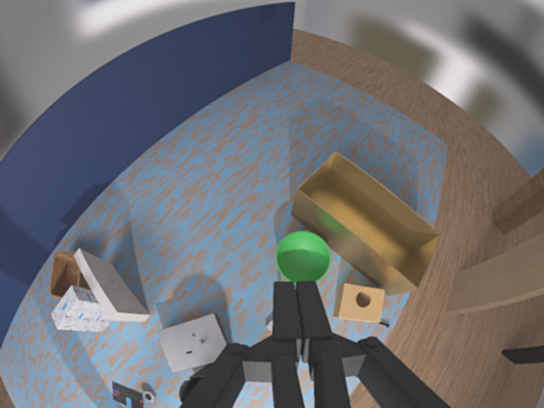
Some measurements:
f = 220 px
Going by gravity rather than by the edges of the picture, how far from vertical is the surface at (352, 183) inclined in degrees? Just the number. 0
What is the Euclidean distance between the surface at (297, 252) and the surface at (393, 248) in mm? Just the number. 231
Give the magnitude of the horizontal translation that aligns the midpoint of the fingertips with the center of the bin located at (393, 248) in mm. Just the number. 242
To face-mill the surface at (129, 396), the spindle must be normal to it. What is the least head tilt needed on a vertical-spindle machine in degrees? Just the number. 0
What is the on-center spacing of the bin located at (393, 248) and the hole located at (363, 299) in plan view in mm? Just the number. 149
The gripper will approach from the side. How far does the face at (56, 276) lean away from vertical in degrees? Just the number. 2
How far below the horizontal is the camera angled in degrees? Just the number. 61
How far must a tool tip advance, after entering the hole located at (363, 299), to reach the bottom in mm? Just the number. 34
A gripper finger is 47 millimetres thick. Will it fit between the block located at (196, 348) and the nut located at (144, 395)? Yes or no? yes
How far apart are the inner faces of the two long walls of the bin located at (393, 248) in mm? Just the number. 130
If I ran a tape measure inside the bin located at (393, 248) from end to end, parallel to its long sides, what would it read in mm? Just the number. 286
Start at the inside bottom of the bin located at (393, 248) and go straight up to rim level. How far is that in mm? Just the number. 107
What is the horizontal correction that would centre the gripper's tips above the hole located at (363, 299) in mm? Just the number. 172
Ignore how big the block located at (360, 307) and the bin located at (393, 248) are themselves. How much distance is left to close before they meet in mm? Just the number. 9
